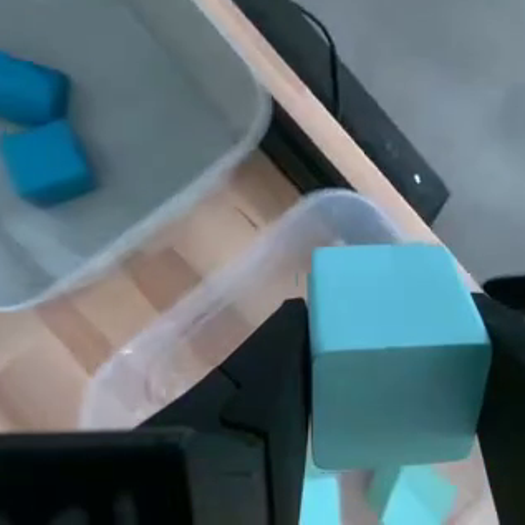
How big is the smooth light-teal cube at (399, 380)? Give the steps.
Real span ~ 4.0 cm
Opposite edges: (398, 244), (401, 466)
Apparent span = sqrt((401 - 398)**2 + (466 - 244)**2) = 222 px
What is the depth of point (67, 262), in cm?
27.4
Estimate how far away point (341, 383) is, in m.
0.085
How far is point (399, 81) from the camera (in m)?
1.253
